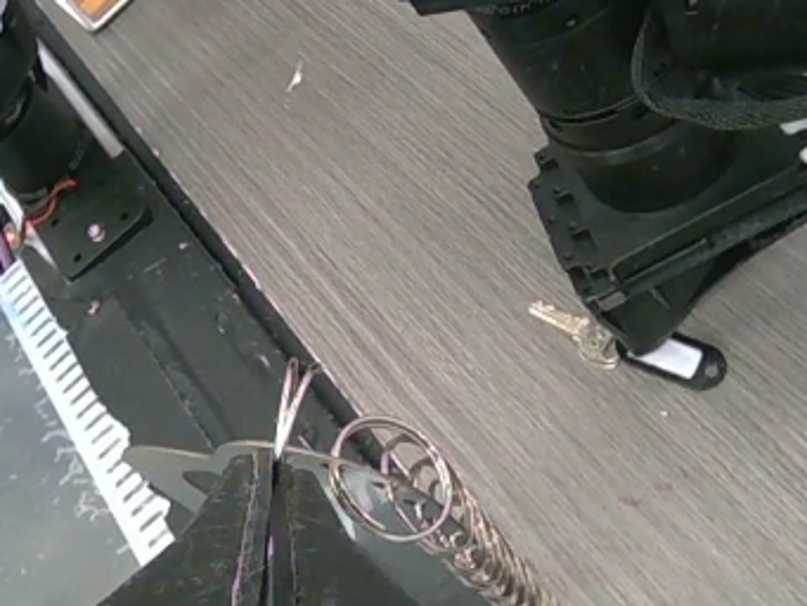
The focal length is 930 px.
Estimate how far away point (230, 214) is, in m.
0.560
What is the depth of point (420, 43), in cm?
55.0
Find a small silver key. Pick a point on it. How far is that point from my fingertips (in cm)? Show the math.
Where the fingertips would meet: pixel (270, 485), depth ≈ 14.9 cm
Small silver key: pixel (576, 332), depth ≈ 43.8 cm
Forward = object depth − fingertip depth = 43.8 − 14.9 = 28.9 cm
Right of the fingertips ≈ 13.9 cm
Down from the fingertips ≈ -3.7 cm
Total distance = √(forward² + right² + down²) = √(28.9² + 13.9² + (-3.7)²) = 32.3 cm
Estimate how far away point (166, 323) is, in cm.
54.5
